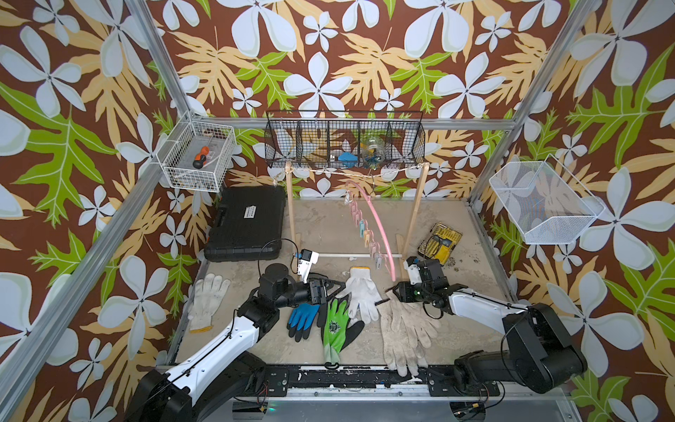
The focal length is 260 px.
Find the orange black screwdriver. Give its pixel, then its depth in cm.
(201, 160), 81.3 cm
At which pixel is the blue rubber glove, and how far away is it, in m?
(299, 324), 0.832 m
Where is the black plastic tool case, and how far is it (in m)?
(247, 226), 1.042 m
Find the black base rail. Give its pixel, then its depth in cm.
(290, 381), 76.0 cm
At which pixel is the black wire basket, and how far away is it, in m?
(330, 140), 0.994 m
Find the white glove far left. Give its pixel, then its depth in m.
(209, 291), 0.936 m
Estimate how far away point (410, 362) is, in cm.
77.7
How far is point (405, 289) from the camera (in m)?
0.826
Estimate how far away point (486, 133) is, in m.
1.007
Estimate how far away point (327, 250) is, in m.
1.052
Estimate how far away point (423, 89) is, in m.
0.874
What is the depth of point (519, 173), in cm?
95.9
